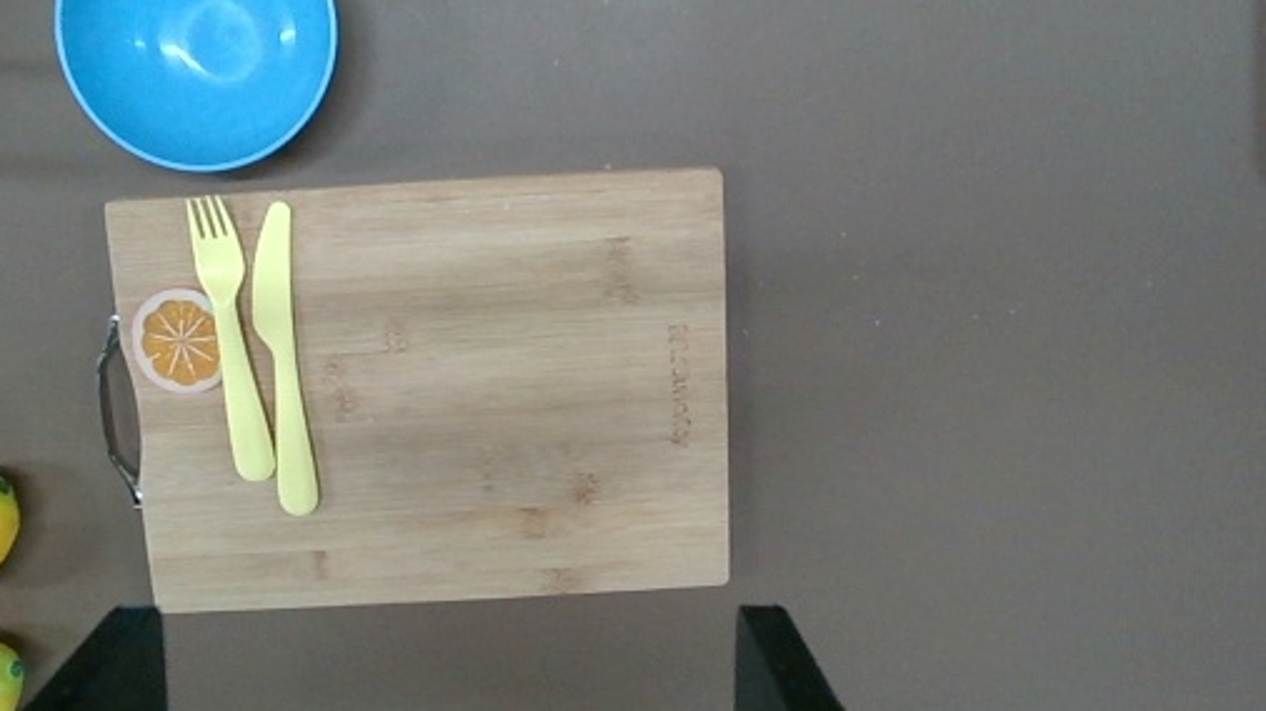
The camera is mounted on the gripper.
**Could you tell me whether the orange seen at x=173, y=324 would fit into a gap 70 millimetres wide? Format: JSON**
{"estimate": true}

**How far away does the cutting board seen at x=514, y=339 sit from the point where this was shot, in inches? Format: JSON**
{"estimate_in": 20.8}

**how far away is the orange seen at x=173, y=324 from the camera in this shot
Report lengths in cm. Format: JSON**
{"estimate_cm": 52.2}

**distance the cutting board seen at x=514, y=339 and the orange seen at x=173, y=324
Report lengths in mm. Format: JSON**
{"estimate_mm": 184}

